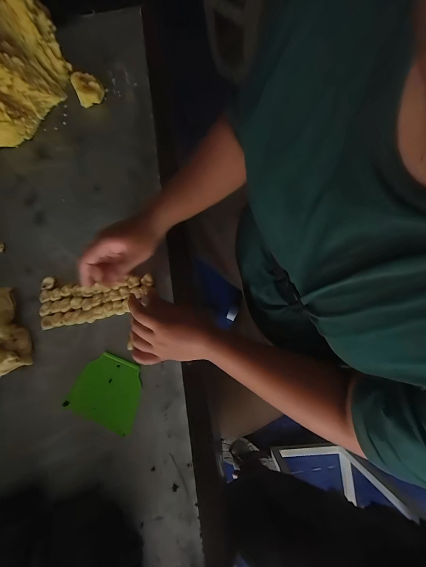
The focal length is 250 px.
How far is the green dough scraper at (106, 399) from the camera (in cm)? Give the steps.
Endpoints: (75, 380), (137, 410)
Actual size ≈ 11.4 cm
Apparent size = √((137 − 75)² + (410 − 380)²) = 69 px
Distance = focal length × actual size ÷ apparent size = 250 × 11.4 ÷ 69 = 41.3 cm
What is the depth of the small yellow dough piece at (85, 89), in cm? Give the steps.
Endpoints: (75, 71), (91, 106)
Actual size ≈ 8.2 cm
Apparent size = √((91 − 75)² + (106 − 71)²) = 38 px
Distance = focal length × actual size ÷ apparent size = 250 × 8.2 ÷ 38 = 53.9 cm
